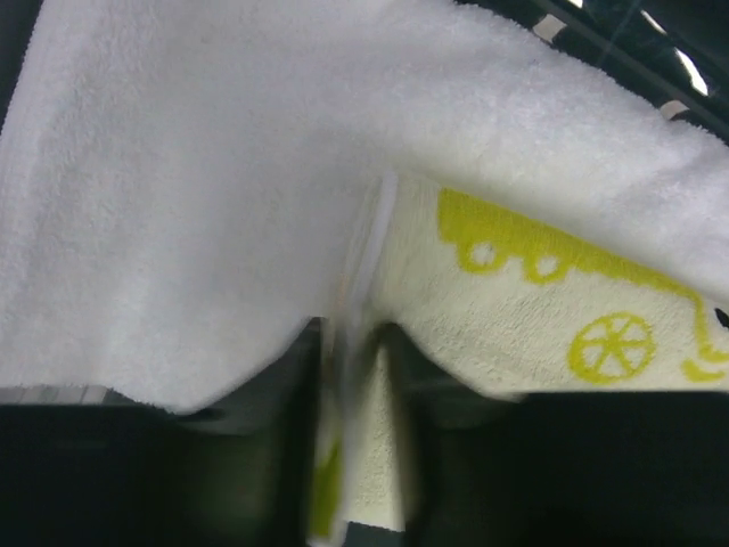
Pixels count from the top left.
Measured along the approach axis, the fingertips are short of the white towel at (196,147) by 1.0 inches.
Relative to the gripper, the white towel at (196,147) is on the left.
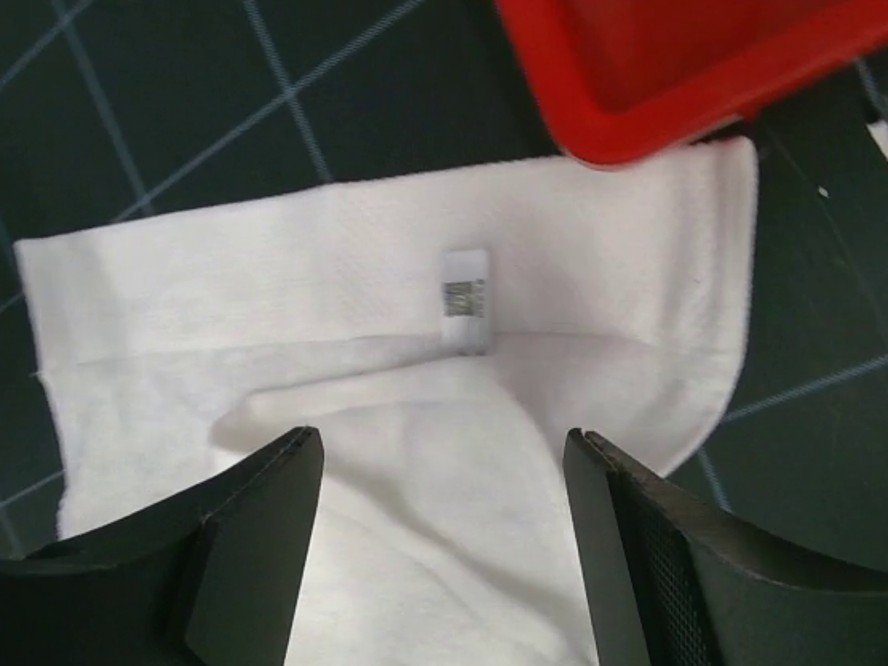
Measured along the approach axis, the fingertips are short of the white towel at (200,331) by 6.1 inches.
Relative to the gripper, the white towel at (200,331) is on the left.
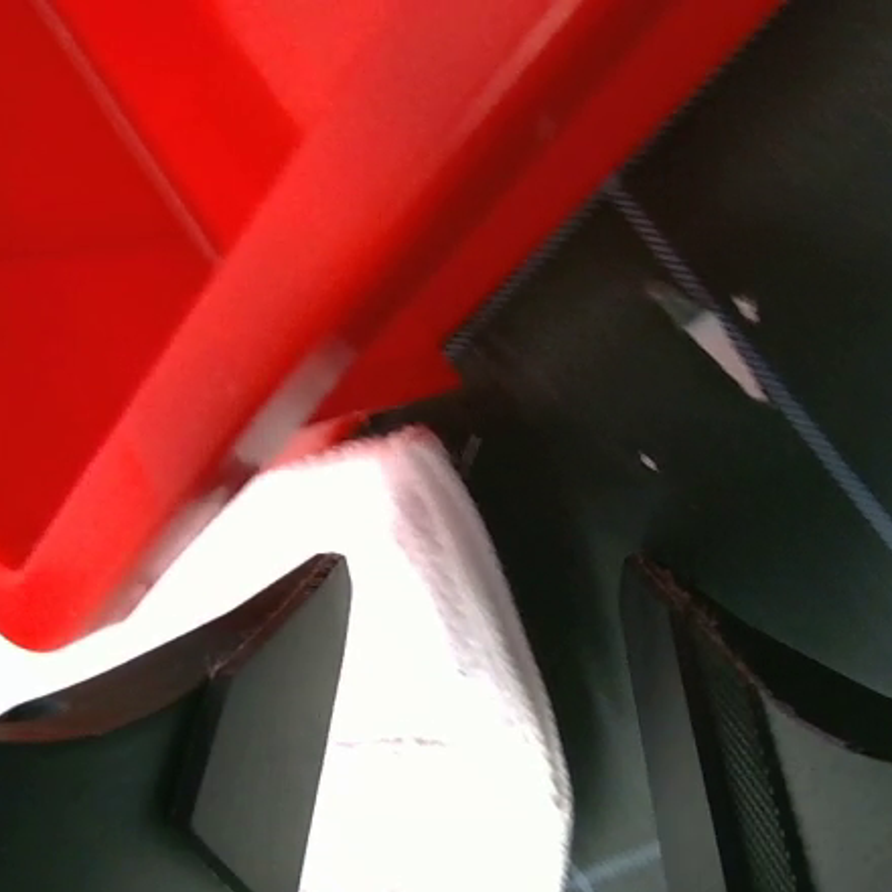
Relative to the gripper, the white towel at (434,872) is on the left.
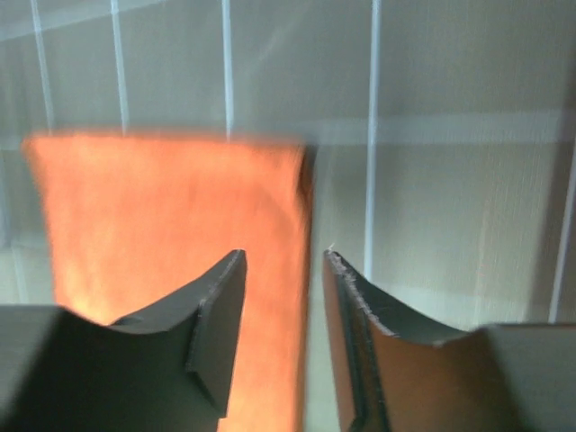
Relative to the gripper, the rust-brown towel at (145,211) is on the left.
